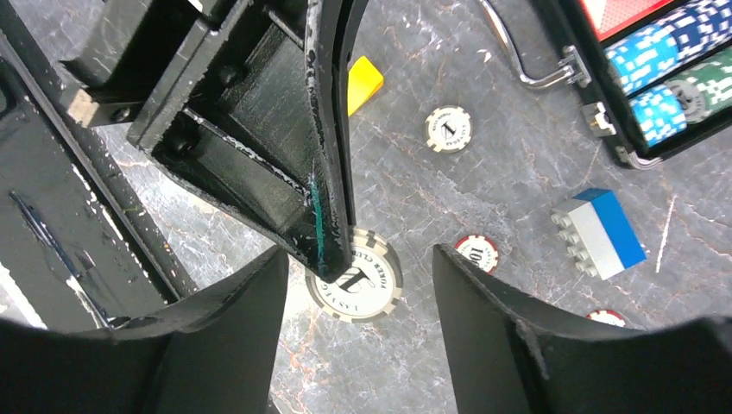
1. What's the approach distance from the fingertips to the yellow curved block? In centimeters, please. Round it.
roughly 19 centimeters
2. Does the hand's line of travel pass the yellow curved block at a distance of 2 centimeters or less?
no
